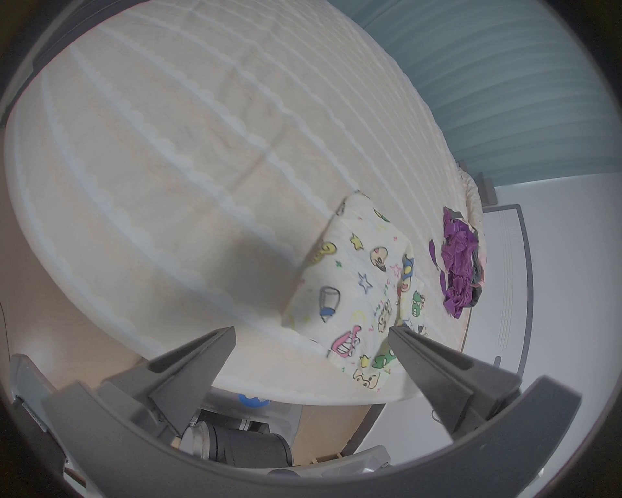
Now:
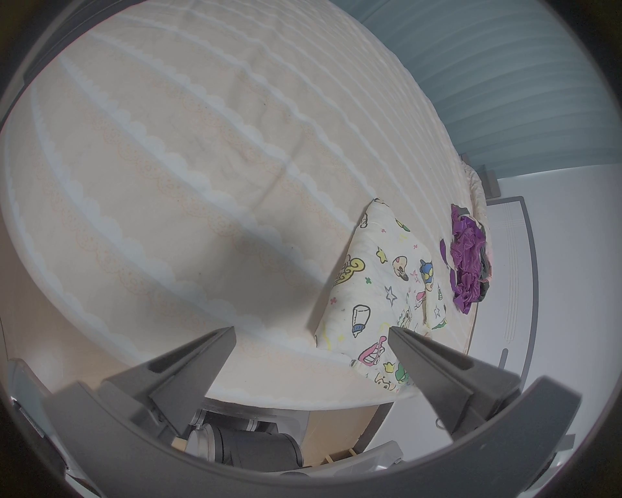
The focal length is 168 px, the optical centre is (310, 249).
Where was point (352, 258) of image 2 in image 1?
[324, 242]
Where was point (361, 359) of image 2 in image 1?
[333, 348]
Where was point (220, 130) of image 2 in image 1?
[208, 120]
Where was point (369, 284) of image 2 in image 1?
[340, 268]
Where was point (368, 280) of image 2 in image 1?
[339, 264]
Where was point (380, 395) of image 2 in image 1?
[360, 393]
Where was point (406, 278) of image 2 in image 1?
[384, 269]
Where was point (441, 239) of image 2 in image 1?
[431, 240]
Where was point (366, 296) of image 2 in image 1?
[335, 279]
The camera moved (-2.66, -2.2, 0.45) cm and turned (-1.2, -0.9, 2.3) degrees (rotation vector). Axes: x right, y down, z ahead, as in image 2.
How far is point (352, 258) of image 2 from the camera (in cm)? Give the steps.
Same point in image 1: (324, 242)
Lens distortion: small
Corrected for the turn = (324, 242) rotated by (1.2, 0.9, -2.3) degrees = (326, 238)
Parallax in x = 326 - 352 = -26 px
Pixels from centre = 326 - 310 = 16 px
Depth = (focal length × move right - pixels from centre × move ahead) / parallax = (168 × (-2.66) - 16 × 0.45) / (-26) = (-446.88 - 7.2) / (-26) = -454.08 / (-26) = 17.5 cm
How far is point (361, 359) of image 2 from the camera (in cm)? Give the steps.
Same point in image 1: (333, 348)
Lens distortion: too large to triangulate
Depth by eye ≈ 17.6 cm
